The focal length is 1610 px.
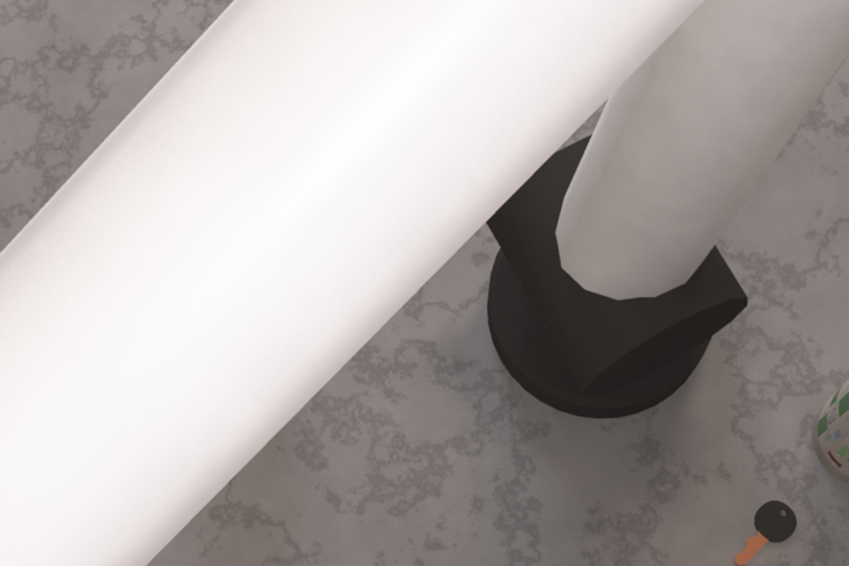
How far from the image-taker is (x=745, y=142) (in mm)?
656

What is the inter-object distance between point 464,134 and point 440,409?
61.8 centimetres

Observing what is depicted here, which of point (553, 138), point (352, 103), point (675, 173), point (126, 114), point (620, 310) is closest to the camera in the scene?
point (352, 103)

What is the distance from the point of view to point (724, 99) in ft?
2.05

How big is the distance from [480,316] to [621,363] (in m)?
0.15

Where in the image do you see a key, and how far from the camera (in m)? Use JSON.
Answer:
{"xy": [768, 529], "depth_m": 0.929}

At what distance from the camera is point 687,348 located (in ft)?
2.97

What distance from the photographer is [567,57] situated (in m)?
0.34

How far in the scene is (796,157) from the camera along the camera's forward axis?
1.00m

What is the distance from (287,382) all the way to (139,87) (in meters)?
0.69

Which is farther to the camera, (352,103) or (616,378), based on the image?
(616,378)

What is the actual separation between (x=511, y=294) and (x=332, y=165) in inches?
23.67

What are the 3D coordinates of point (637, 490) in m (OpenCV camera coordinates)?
(0.124, 0.121, 0.940)

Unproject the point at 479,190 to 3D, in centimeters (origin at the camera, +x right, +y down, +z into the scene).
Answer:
(1.2, -2.1, 35.8)

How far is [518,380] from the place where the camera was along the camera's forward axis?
950 mm

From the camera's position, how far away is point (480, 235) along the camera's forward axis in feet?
3.24

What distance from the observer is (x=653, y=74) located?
650mm

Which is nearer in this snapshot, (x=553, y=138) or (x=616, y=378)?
(x=553, y=138)
